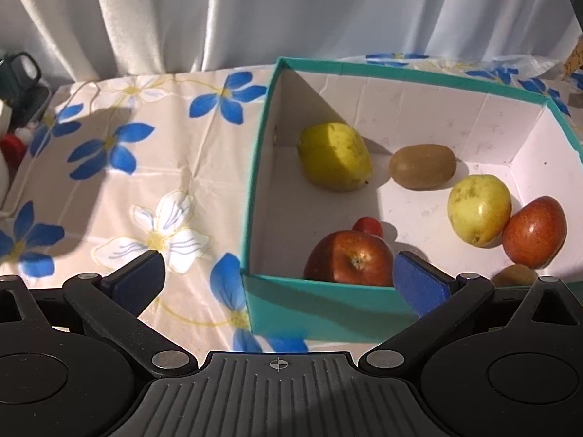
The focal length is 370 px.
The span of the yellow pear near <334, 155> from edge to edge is 6.1 centimetres.
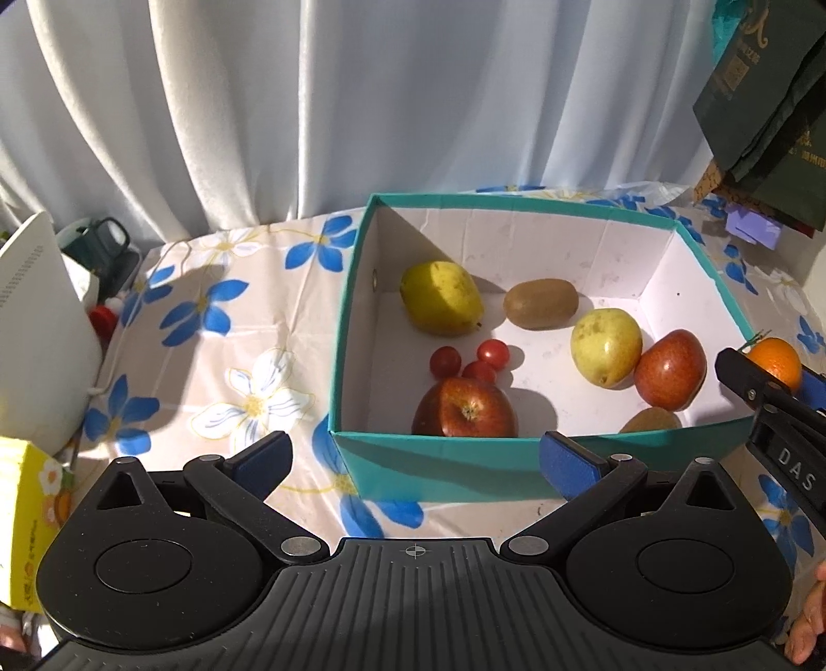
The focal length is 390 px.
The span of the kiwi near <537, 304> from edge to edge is 4.5 centimetres.
